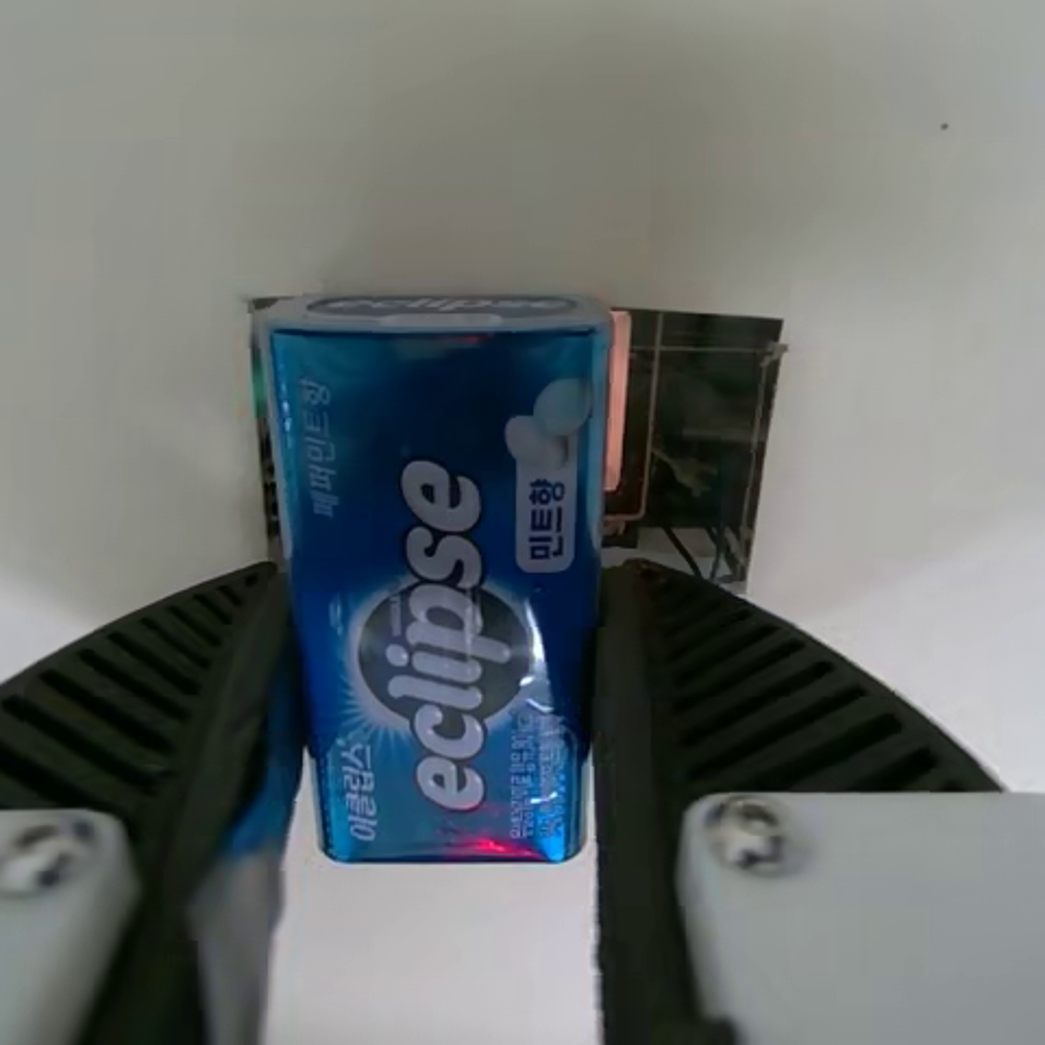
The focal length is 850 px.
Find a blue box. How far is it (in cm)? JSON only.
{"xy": [434, 401], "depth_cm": 9.4}
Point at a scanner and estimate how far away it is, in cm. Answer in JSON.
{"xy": [712, 434], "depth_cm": 11.5}
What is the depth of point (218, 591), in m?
0.114
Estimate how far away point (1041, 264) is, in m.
0.107
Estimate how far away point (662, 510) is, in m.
0.119
